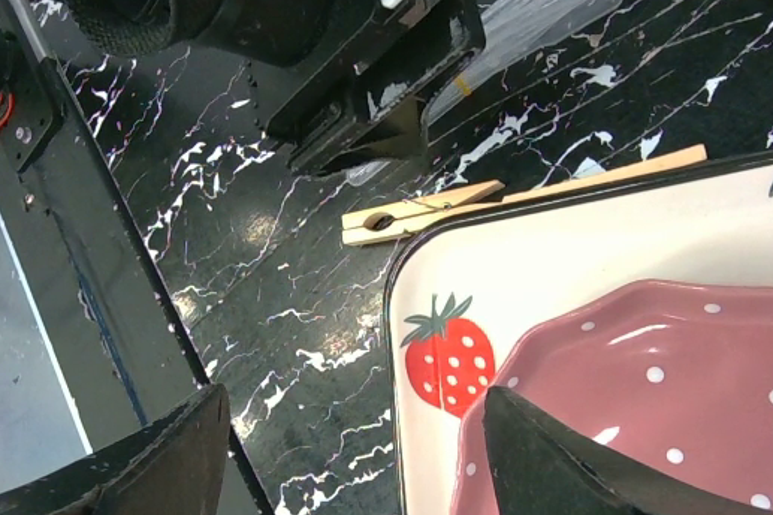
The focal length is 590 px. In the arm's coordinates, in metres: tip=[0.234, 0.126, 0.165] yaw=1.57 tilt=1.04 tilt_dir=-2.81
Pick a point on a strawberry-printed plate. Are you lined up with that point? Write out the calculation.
Strawberry-printed plate: pixel (742, 222)
Spot straight below the gripper: (515, 384)
Offset right in the picture ≈ 0.098 m
Offset up in the picture ≈ 0.067 m
Picture right, in the arm's axes = (cos(yaw), sin(yaw)) = (cos(1.57), sin(1.57)) = (0.001, 1.000)
Picture up, in the arm's axes = (-sin(yaw), cos(yaw)) = (-1.000, 0.001)
Move = offset right × picture right + offset up × picture up = 0.098 × (0.001, 1.000) + 0.067 × (-1.000, 0.001) = (-0.067, 0.098) m
Goal = tip + move = (0.234, 0.126) + (-0.067, 0.098) = (0.167, 0.224) m
Length of the move = √((-0.067)² + 0.098²) = 0.119 m
Lined up (within 0.02 m)? 0.119 ≥ 0.02, so no
